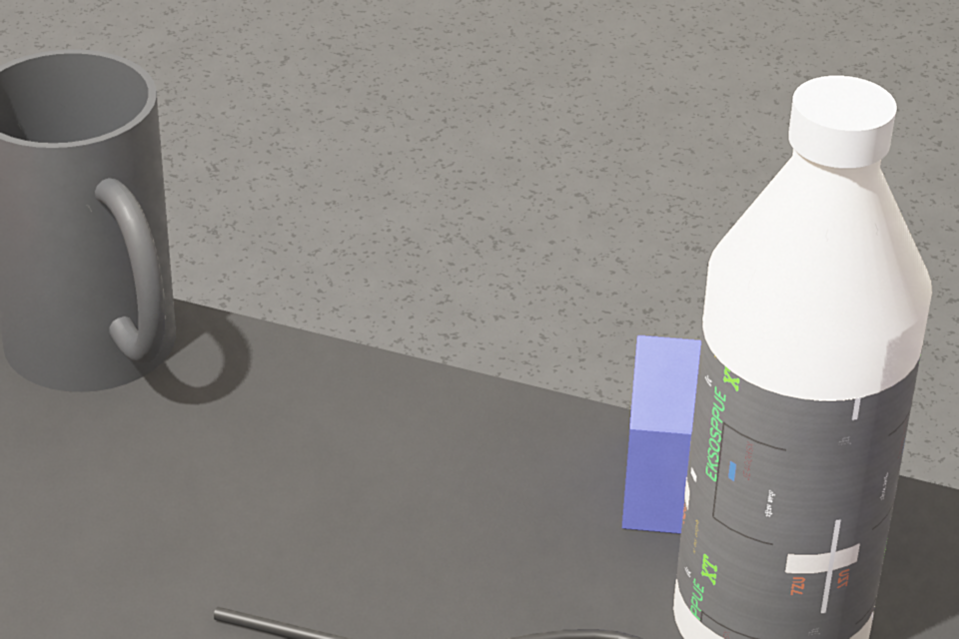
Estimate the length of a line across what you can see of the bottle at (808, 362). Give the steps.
Real size ≈ 6.7 cm
Opposite edges: (700, 350), (916, 374)
Size in pixels = √((916 - 700)² + (374 - 350)²) = 217 px
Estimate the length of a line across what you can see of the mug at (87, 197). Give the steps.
Real size ≈ 13.3 cm
Opposite edges: (87, 50), (87, 390)
Size in pixels = 390 - 50 = 340 px
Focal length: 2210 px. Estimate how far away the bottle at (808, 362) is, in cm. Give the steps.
Distance = focal length × real size / size in pixels = 2210 × 6.7 / 217 = 68.2 cm
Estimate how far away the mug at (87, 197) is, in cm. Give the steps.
Distance = focal length × real size / size in pixels = 2210 × 13.3 / 340 = 86.5 cm
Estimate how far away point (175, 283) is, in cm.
212.6
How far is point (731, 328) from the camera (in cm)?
67.7
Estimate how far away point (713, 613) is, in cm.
74.4
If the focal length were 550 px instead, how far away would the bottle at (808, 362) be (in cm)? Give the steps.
Distance = focal length × real size / size in pixels = 550 × 6.7 / 217 = 17.0 cm
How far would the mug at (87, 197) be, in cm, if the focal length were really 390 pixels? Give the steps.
Distance = focal length × real size / size in pixels = 390 × 13.3 / 340 = 15.3 cm
